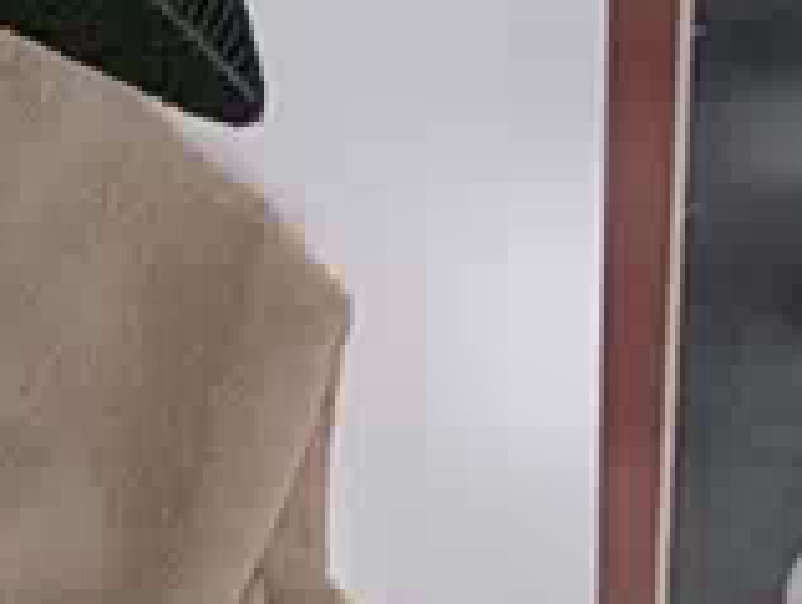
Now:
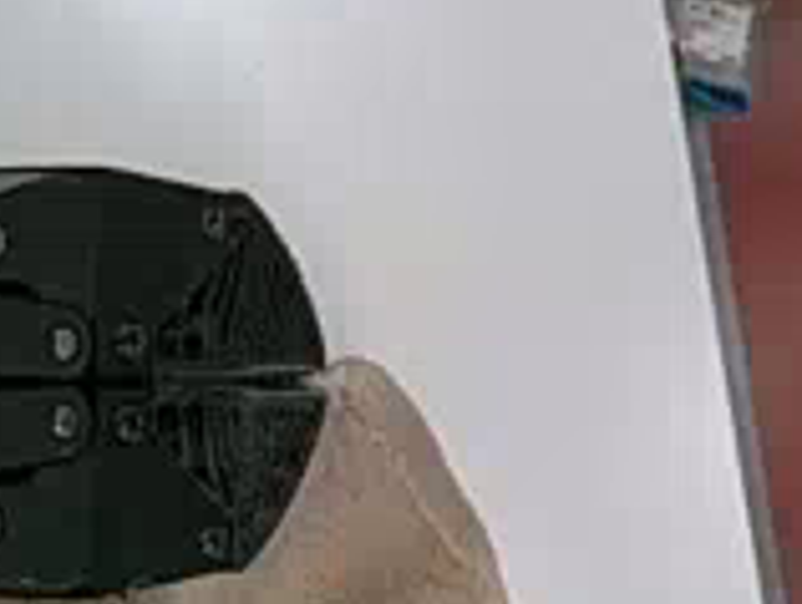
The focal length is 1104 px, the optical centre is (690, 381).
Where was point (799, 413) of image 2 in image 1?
hidden
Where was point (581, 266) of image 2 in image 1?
out of view
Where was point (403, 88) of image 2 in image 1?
out of view
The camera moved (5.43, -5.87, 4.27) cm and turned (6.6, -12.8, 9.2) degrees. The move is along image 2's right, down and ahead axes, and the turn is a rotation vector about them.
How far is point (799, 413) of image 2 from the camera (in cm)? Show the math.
Match in image 1: hidden, so can't triangulate
Depth by eye ≈ 255.4 cm
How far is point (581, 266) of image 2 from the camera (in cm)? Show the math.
Match in image 1: out of view, so can't triangulate
Depth by eye ≈ 47.8 cm
